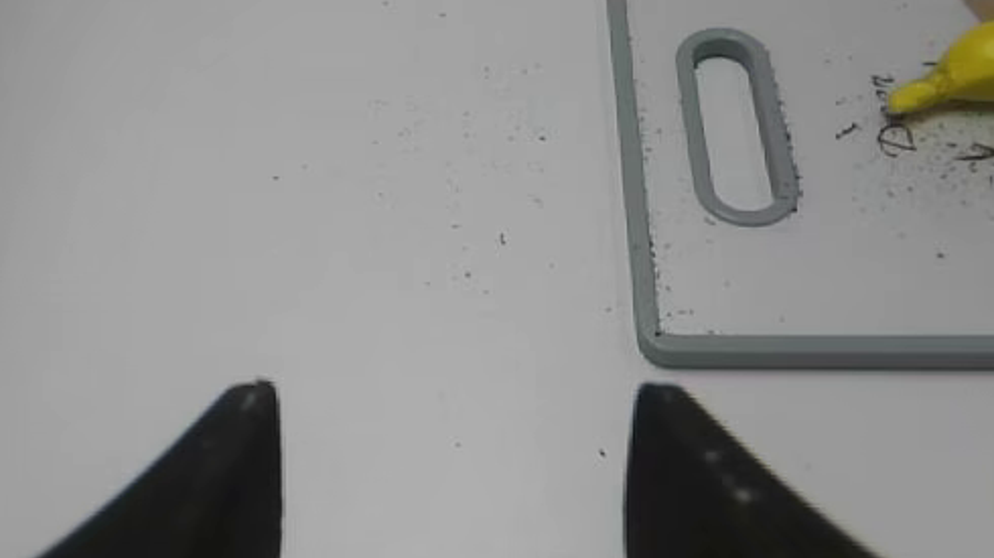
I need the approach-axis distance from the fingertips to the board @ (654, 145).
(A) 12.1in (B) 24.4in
(A)
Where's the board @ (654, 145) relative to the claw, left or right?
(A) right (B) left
(A)
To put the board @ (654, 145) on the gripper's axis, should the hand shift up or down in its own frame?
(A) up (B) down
(B)
